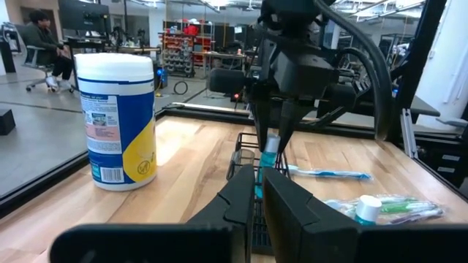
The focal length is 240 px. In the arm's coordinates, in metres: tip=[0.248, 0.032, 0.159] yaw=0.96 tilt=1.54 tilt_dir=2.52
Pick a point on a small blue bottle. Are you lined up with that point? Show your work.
Small blue bottle: pixel (268, 154)
Going straight down, the gripper lands: below the image
Error right in the image ≈ 0.041 m
Error up in the image ≈ 0.193 m
Image right, in the arm's axes = (cos(yaw), sin(yaw)) = (cos(0.96), sin(0.96)) = (0.574, 0.819)
Image up, in the arm's axes = (-sin(yaw), cos(yaw)) = (-0.819, 0.574)
Move = error right · image right + error up · image up = 0.041 · (0.574, 0.819) + 0.193 · (-0.819, 0.574) = (-0.135, 0.144) m
New position = tip + move = (0.248, 0.032) + (-0.135, 0.144) = (0.113, 0.176) m
Length of the move = √((-0.135)² + 0.144²) = 0.197 m
Lined up (within 0.02 m)? 0.197 ≥ 0.02, so no
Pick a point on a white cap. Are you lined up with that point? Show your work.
White cap: pixel (369, 204)
Going straight down, the gripper lands: below the image
Error right in the image ≈ 0.195 m
Error up in the image ≈ 0.182 m
Image right, in the arm's axes = (cos(yaw), sin(yaw)) = (cos(0.96), sin(0.96)) = (0.574, 0.819)
Image up, in the arm's axes = (-sin(yaw), cos(yaw)) = (-0.819, 0.574)
Move = error right · image right + error up · image up = 0.195 · (0.574, 0.819) + 0.182 · (-0.819, 0.574) = (-0.037, 0.264) m
New position = tip + move = (0.248, 0.032) + (-0.037, 0.264) = (0.211, 0.296) m
Length of the move = √((-0.037)² + 0.264²) = 0.267 m
Lined up (within 0.02 m)? 0.267 ≥ 0.02, so no
